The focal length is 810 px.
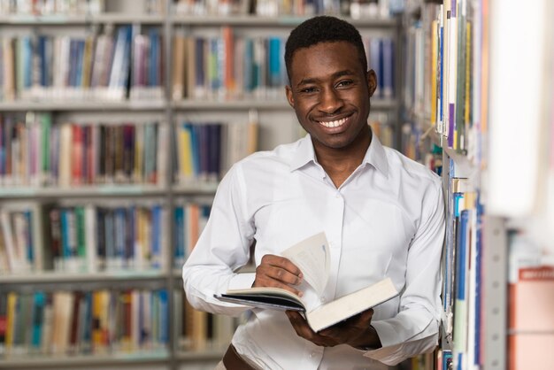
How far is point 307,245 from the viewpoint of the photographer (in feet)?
5.16

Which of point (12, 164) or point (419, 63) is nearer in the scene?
point (419, 63)

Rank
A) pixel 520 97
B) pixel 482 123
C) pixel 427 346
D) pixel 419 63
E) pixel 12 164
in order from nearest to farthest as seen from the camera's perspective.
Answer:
1. pixel 520 97
2. pixel 482 123
3. pixel 427 346
4. pixel 419 63
5. pixel 12 164

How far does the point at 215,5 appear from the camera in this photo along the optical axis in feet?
11.7

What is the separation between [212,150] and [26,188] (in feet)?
2.71

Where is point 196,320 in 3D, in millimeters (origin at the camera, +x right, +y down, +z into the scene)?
(-359, 610, 3639)

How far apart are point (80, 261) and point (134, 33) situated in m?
1.04

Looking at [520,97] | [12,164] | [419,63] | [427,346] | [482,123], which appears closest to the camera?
[520,97]

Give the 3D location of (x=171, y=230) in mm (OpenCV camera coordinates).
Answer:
(-472, 203, 3617)

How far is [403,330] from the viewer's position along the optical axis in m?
1.68

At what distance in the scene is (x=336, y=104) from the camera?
1.73 meters

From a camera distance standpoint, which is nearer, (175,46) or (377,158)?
(377,158)

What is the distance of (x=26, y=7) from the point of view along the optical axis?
137 inches

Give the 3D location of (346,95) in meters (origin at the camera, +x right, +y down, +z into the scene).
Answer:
(0.15, -0.19, 1.76)

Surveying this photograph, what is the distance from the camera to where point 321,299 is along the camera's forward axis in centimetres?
163

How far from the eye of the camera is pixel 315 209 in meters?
1.82

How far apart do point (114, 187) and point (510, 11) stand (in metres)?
2.89

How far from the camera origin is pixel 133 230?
3.63 meters

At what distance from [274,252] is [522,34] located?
42.0 inches

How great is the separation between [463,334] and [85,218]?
2.62 metres

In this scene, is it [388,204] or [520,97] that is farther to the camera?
[388,204]

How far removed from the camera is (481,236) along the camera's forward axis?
107cm

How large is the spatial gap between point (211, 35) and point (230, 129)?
52 centimetres
